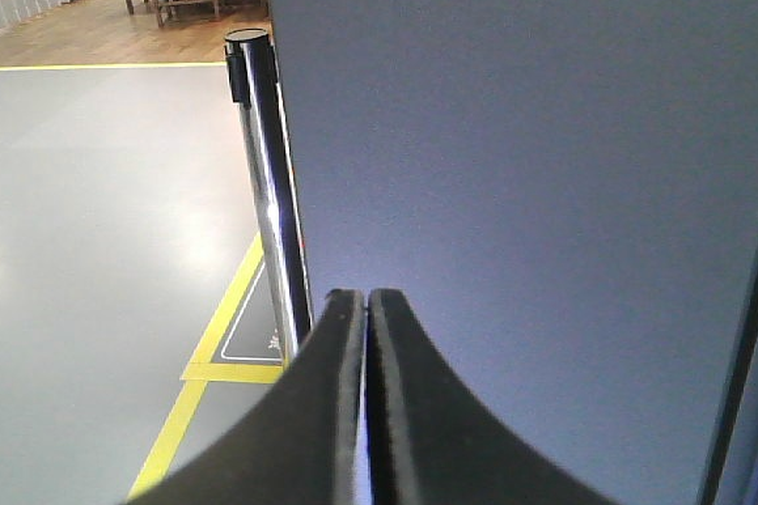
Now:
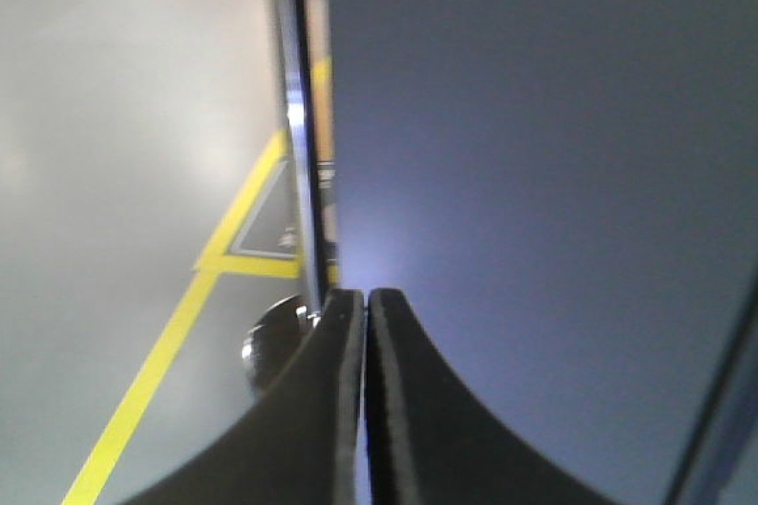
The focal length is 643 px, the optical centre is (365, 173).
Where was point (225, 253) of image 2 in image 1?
[213, 360]
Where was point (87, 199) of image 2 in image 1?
[69, 313]
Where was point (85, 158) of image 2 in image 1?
[67, 271]
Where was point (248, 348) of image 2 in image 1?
hidden
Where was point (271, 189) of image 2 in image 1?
[255, 288]
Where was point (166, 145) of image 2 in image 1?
[148, 251]
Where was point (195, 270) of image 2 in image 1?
[184, 379]
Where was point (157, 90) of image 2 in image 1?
[137, 195]
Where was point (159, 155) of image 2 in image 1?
[141, 261]
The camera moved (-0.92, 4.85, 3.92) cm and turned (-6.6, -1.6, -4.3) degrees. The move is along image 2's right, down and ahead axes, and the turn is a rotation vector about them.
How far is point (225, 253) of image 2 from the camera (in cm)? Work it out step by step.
In image 1: (213, 360)
Lens distortion: small
Without the rotation = (213, 360) rotated by (6.6, 1.6, 4.3) degrees = (225, 270)
Shift in y = 270 − 253 = 17 px
Pixels from centre = 270 − 173 = 97 px
Depth = (focal length × move down − pixels from centre × move ahead) ÷ shift = (643 × 4.85 − 97 × 3.92) ÷ 17 = (3118.55 − 380.24) ÷ 17 = 2738.31 ÷ 17 = 161.1 cm
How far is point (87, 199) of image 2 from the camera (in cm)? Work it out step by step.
In image 1: (69, 313)
Lens distortion: small
Without the rotation = (69, 313) rotated by (6.6, 1.6, 4.3) degrees = (88, 215)
Shift in y = 215 − 199 = 16 px
Pixels from centre = 215 − 173 = 42 px
Depth = (focal length × move down − pixels from centre × move ahead) ÷ shift = (643 × 4.85 − 42 × 3.92) ÷ 16 = (3118.55 − 164.64) ÷ 16 = 2953.91 ÷ 16 = 184.6 cm
